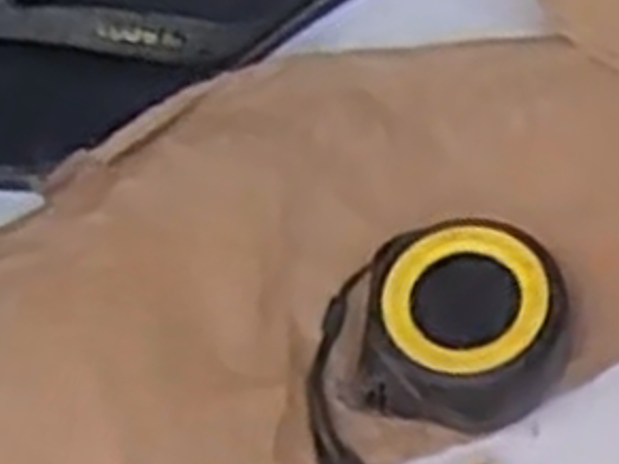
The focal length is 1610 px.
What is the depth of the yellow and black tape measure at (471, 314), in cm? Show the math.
Edges: (362, 329), (570, 329)
True span ≈ 7.4 cm
Span in pixels = 570 - 362 = 208 px
Depth = focal length · true span / span in pixels = 1610 · 7.4 / 208 = 57.3 cm
